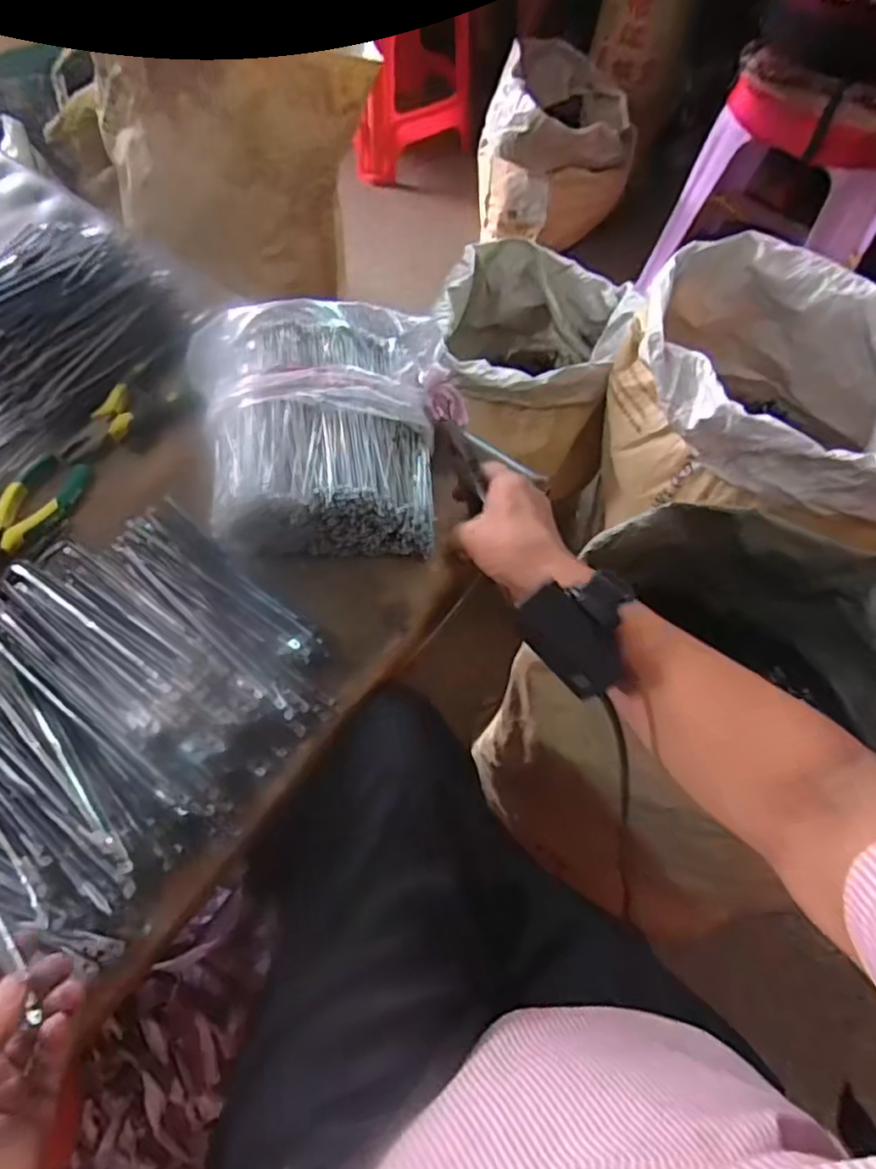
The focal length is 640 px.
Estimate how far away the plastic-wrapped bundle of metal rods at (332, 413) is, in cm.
52.2
